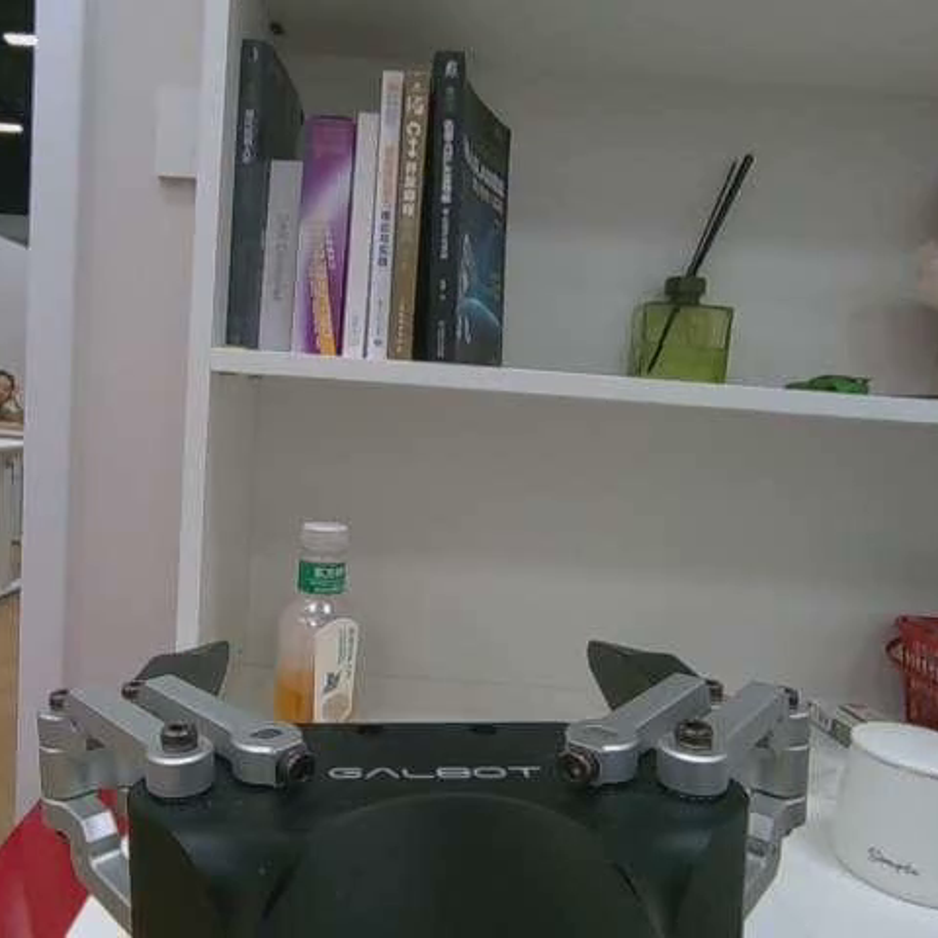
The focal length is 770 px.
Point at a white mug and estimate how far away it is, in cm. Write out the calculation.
Position in the image: (911, 831)
Endpoints: (903, 897), (936, 734)
Size in pixels = sqrt((936 - 903)^2 + (897 - 734)^2) = 166 px
Real size: about 11.3 cm
Distance = focal length * real size / size in pixels = 770 * 11.3 / 166 = 52.4 cm
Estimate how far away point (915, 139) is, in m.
0.794
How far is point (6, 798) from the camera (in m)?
1.824
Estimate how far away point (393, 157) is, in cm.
62.6
